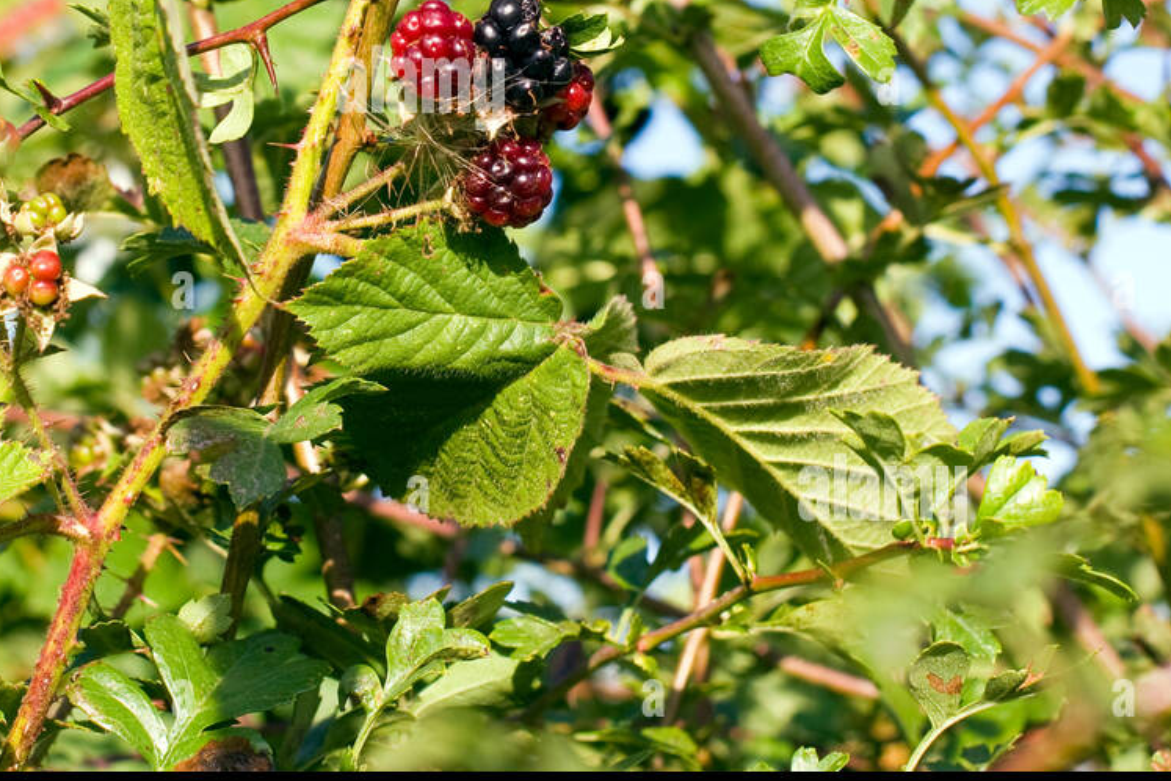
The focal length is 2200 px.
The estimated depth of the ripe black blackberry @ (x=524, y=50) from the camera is 339 millimeters.
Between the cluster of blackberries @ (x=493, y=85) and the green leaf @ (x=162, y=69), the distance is 54 millimeters.
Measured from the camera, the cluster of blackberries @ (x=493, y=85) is 334 millimeters away.
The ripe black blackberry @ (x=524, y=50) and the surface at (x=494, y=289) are 38 millimeters apart.
